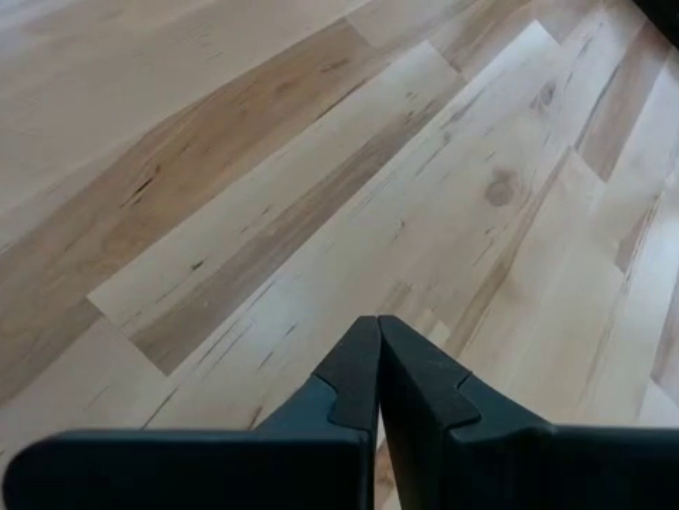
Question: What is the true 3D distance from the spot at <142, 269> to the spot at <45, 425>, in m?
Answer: About 0.065 m.

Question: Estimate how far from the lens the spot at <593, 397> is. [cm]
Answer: Estimated at 27.2 cm.

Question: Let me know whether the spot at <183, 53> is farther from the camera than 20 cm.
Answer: Yes

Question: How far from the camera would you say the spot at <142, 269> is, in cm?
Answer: I'd say 18.9 cm.

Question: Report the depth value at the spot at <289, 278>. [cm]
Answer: Maybe 21.6 cm.

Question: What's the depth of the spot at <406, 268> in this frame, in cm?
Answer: Roughly 24.7 cm from the viewpoint.

